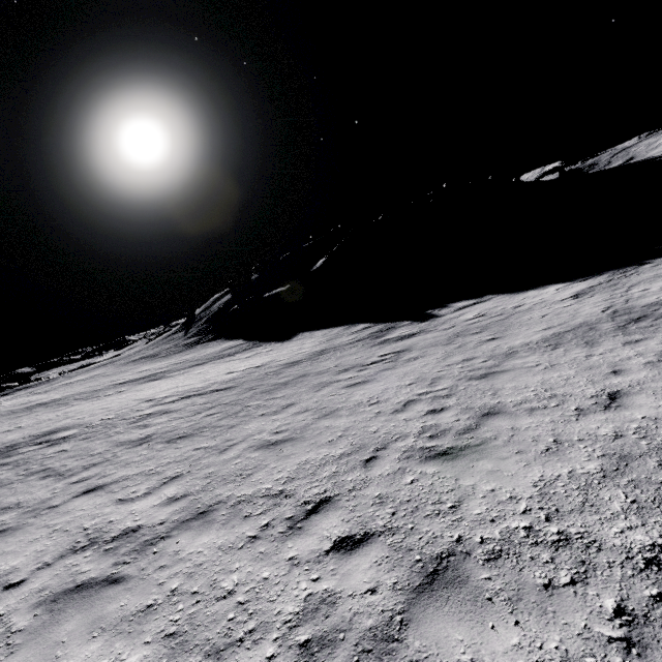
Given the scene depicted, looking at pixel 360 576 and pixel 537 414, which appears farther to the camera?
pixel 537 414

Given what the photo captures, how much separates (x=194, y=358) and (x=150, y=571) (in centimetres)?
3299

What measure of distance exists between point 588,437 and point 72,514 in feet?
32.3

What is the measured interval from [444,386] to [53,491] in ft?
34.6

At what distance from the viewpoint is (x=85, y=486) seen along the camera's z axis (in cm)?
827

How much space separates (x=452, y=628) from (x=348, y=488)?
2634mm

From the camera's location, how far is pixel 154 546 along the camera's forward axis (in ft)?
16.9

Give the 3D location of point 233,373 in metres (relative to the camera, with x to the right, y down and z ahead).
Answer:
(-5.92, 2.60, 20.05)

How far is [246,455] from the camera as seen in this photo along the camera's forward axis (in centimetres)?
775

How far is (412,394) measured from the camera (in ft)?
29.9

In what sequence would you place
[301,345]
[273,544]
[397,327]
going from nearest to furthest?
1. [273,544]
2. [397,327]
3. [301,345]

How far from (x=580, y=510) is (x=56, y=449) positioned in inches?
630

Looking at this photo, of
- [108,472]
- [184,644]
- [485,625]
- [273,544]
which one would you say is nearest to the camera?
[485,625]

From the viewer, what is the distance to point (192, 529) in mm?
5379

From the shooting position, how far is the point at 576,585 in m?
3.02

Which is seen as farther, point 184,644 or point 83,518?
point 83,518

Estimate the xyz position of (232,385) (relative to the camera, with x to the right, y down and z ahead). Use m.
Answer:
(-4.99, 2.74, 16.72)

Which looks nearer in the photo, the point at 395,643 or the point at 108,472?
the point at 395,643

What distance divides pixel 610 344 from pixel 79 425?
2123cm

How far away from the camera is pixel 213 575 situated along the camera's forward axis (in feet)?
13.9

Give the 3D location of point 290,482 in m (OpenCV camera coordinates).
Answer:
(-0.75, 2.78, 6.08)

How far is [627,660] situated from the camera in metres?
2.42

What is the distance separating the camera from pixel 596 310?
1221 cm
